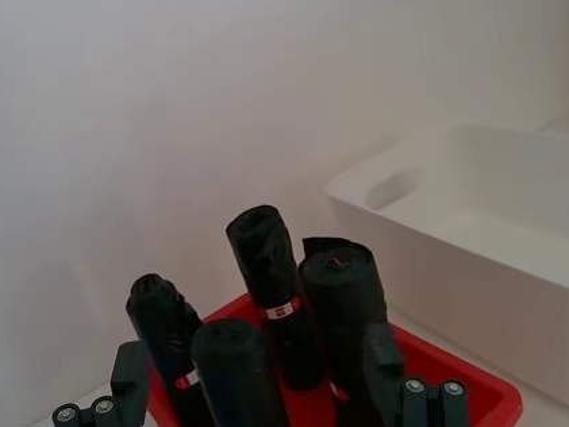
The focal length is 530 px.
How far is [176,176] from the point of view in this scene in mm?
524

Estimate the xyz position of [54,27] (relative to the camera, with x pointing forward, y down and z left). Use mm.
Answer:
(430, -159, 197)

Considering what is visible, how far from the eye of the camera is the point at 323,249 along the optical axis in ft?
1.145

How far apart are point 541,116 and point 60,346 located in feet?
2.362

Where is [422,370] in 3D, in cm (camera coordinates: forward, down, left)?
(38.8, 10.9, -9.5)

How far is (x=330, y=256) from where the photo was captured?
0.337m

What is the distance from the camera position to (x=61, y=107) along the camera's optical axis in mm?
448

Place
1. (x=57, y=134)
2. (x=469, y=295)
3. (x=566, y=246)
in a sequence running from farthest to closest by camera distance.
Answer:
(x=566, y=246) > (x=57, y=134) > (x=469, y=295)

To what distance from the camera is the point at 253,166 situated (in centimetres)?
57.1

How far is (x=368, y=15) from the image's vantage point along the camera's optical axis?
60.4 centimetres

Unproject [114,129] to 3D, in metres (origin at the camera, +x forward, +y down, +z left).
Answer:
(0.479, -0.078, 0.158)

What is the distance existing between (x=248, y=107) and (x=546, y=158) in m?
0.294

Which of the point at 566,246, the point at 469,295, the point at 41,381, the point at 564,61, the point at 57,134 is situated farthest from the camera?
the point at 564,61

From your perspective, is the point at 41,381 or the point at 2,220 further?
the point at 41,381

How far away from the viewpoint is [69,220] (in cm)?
47.5

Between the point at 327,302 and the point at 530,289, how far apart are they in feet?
0.450

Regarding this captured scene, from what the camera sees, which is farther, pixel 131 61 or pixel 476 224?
pixel 476 224

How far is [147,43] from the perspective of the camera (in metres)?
0.478

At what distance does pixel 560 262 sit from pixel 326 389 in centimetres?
25.8

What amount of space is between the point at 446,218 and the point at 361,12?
25.4 cm

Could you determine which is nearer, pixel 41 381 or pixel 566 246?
pixel 41 381

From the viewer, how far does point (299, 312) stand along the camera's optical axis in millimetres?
429

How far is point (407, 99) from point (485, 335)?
33.5 cm
